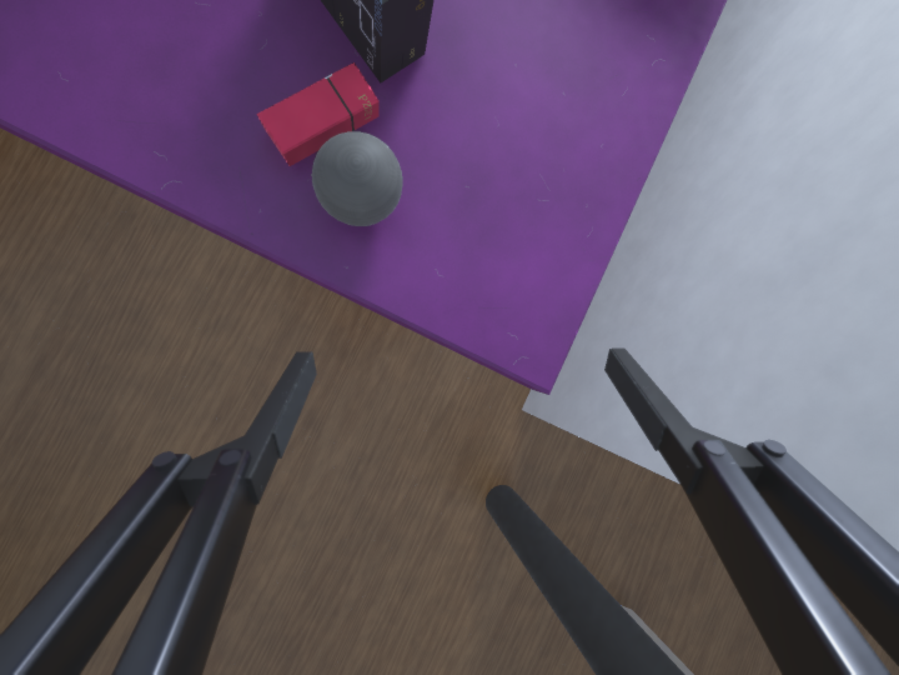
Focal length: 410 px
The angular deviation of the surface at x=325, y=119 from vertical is 89 deg.
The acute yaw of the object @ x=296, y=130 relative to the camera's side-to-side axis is 34 deg.
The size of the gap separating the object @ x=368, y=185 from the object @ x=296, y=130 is 9 mm.
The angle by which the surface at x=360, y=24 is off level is 90 deg.
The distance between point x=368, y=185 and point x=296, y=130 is 50 mm.
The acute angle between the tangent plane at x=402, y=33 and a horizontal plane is 90 deg.
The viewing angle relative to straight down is 10 deg.
